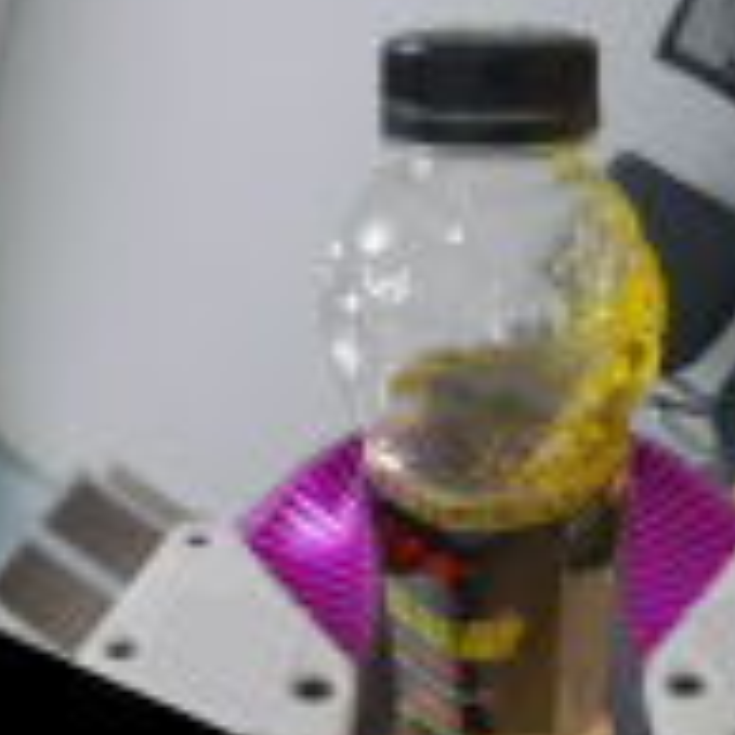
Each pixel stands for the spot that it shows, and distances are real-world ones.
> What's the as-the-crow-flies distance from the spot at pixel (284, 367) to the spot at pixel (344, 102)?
Around 81 cm
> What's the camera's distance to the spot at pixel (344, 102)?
Around 151 cm
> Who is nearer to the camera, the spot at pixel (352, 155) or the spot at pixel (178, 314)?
The spot at pixel (352, 155)
